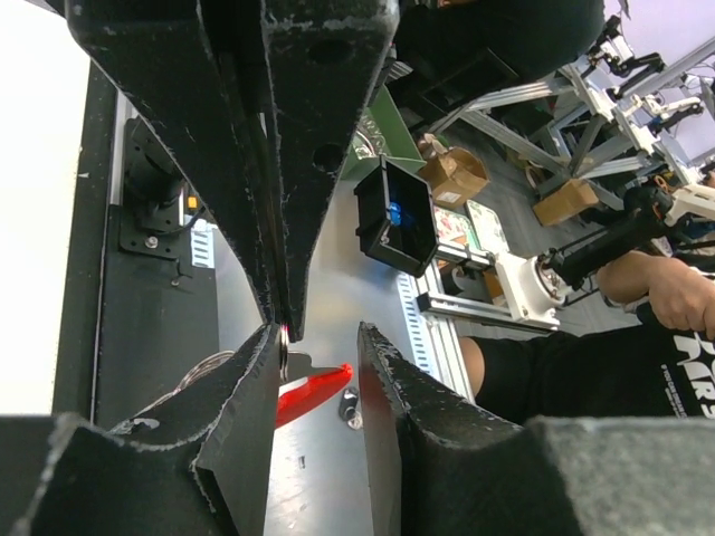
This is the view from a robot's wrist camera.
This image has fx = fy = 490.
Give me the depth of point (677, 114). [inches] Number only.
129.8
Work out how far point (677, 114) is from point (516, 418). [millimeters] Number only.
3164
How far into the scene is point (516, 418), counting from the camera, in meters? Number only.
1.029
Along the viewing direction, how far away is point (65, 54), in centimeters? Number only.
59.3
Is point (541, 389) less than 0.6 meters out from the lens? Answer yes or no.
no
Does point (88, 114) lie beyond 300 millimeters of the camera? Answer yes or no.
yes
